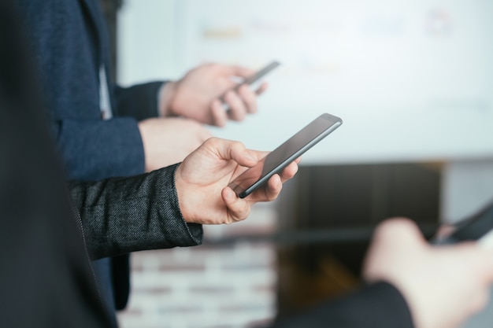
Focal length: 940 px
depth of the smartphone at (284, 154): 1.01 m.
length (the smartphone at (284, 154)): 0.13 m.
